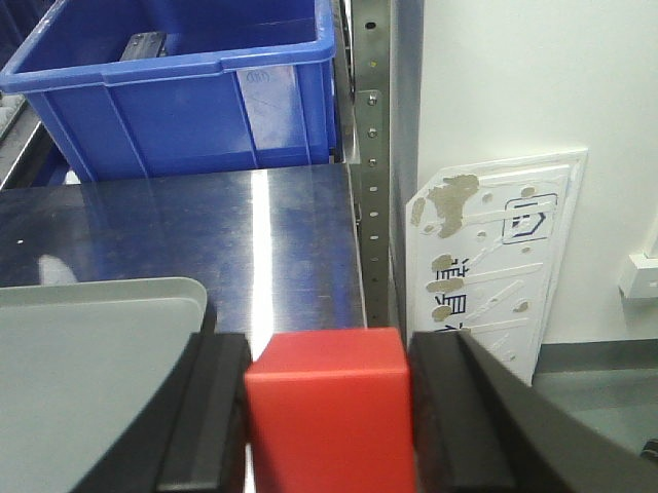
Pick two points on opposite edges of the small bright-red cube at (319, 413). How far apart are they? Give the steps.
True size: about 3.1 cm
Edge pixels: (250, 417), (413, 409)
Apparent size = sqrt((413 - 250)^2 + (417 - 409)^2) = 163 px
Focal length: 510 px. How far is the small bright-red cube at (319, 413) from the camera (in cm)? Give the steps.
Distance from the camera = focal length * true size / apparent size = 510 * 3.1 / 163 = 9.7 cm
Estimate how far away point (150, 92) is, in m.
0.528
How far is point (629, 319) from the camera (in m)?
1.108
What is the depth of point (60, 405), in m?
0.353
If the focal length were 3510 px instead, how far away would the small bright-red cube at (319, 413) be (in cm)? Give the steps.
Distance from the camera = focal length * true size / apparent size = 3510 * 3.1 / 163 = 66.8 cm
